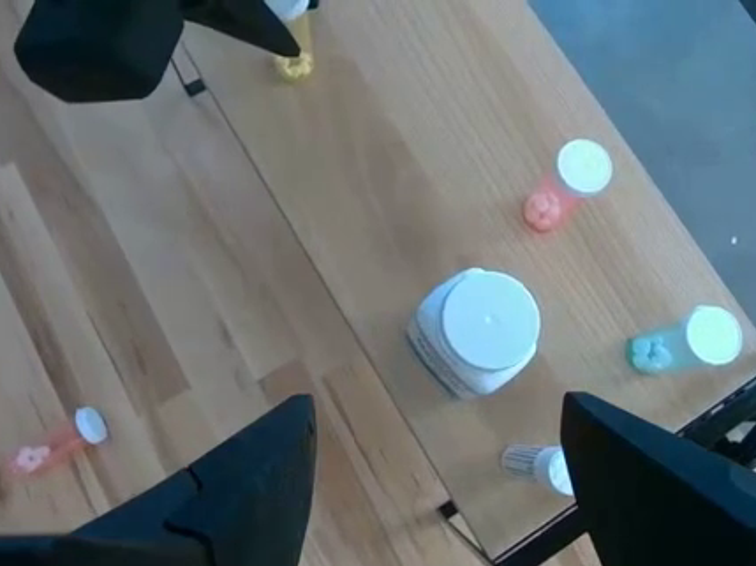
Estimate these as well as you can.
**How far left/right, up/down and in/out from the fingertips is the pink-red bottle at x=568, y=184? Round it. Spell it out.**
right seven centimetres, then up two centimetres, then forward seventeen centimetres

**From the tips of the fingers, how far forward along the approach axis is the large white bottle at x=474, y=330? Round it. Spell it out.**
eleven centimetres

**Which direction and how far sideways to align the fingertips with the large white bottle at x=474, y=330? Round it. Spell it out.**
right two centimetres

